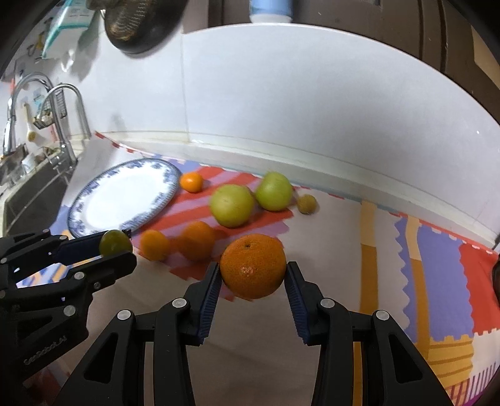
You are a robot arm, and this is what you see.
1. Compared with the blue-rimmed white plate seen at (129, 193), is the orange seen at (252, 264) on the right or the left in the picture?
right
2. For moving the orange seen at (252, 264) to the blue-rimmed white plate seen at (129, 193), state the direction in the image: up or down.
up
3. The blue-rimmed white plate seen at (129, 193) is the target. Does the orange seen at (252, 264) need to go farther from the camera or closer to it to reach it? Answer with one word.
farther
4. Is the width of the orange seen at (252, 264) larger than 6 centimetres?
no
